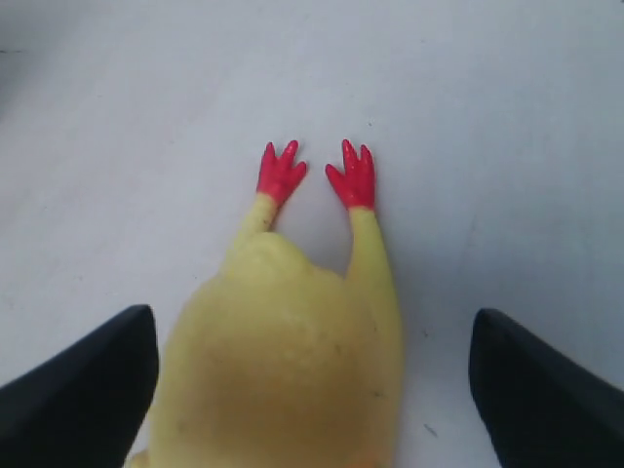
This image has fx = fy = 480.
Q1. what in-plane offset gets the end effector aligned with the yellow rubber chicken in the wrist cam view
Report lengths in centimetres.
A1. 0.9 cm to the left / 1.9 cm down.

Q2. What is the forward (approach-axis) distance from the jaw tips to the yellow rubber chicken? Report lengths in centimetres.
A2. 1.2 cm.

